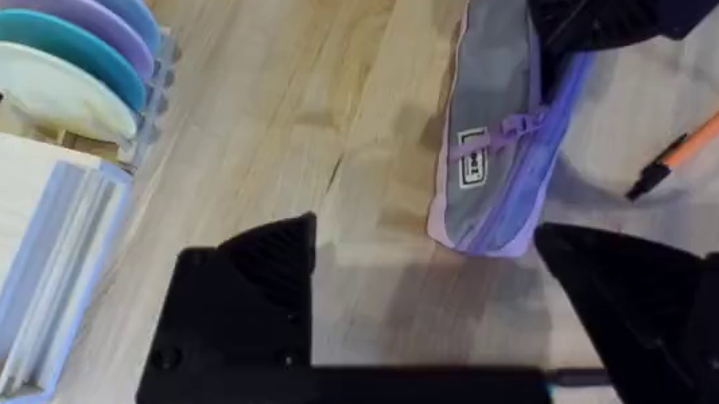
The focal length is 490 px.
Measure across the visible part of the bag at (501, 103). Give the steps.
Actual size: about 8.4 cm
Endpoints: (453, 87), (568, 125)
Size in pixels = sqrt((568 - 453)^2 + (125 - 87)^2) = 121 px
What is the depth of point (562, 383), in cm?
32.2
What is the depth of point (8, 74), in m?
0.349
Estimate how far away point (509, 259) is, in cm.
35.5
